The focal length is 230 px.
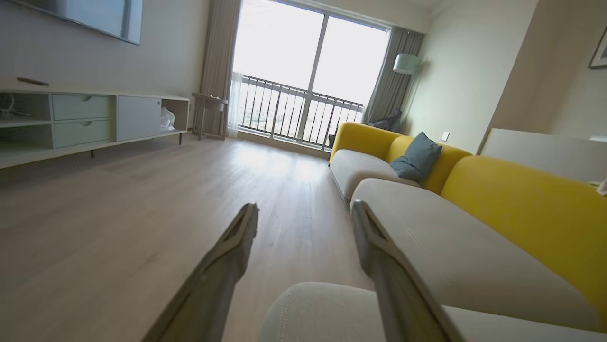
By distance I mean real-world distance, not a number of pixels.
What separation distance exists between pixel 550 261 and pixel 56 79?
2581 mm

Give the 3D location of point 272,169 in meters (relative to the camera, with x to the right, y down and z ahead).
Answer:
(-0.297, -0.002, 2.341)

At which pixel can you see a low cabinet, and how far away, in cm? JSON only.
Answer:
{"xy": [85, 119], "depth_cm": 132.2}

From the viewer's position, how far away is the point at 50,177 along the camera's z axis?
1.257m

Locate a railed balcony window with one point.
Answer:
(294, 71)

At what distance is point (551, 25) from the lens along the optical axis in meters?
1.412

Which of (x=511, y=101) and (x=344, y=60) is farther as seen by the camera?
(x=344, y=60)

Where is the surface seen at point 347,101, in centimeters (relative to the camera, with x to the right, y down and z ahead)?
(64.7, -99.4, 340.7)

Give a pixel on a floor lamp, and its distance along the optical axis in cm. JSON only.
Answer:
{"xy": [405, 63], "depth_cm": 288.4}

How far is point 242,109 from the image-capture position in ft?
11.229

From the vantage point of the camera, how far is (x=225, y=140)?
309.5 cm

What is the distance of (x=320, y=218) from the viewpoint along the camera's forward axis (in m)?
1.534

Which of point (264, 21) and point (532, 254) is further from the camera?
point (264, 21)

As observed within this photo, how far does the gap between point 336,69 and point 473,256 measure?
10.360ft

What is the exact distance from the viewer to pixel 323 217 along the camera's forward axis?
155.7 cm

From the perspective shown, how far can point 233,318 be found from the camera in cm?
72.0

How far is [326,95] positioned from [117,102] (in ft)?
8.388

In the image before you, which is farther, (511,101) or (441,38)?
(441,38)

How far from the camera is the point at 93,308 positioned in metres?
0.652

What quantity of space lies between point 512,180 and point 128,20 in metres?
2.628
